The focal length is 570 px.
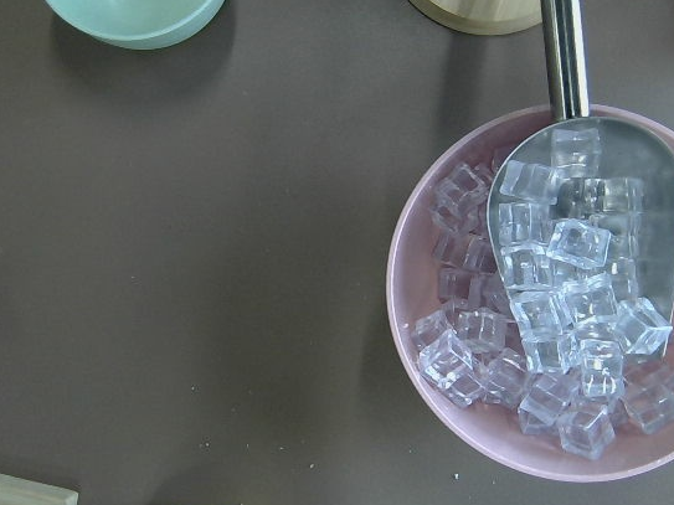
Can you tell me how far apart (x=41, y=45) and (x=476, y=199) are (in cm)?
33.5

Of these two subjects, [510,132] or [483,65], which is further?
[483,65]

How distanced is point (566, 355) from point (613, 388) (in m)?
0.032

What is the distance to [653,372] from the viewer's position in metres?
0.327

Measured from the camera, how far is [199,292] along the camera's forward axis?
40.6cm

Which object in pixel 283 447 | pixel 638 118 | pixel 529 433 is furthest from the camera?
pixel 283 447

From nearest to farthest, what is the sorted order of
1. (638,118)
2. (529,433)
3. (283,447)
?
(638,118), (529,433), (283,447)

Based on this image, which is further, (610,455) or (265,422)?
(265,422)

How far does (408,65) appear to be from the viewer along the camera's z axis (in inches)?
16.42

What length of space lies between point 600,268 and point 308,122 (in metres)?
0.219

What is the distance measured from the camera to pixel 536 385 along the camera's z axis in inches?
12.71

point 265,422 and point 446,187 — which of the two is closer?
point 446,187

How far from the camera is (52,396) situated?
0.400 m

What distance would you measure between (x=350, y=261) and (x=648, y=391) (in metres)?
0.198

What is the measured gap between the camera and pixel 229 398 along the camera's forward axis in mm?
399

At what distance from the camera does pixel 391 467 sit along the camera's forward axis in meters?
0.393

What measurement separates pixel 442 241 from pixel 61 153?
11.00 inches

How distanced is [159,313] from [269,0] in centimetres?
24.2

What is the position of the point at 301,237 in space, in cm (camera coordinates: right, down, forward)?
(-2.6, -1.1, 40.8)

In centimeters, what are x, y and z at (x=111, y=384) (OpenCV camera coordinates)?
(-15.8, 9.2, 40.1)

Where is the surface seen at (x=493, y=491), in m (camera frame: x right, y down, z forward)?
(0.106, 0.163, 0.391)

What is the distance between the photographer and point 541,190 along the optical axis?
1.037ft

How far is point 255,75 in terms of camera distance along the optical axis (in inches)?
16.47
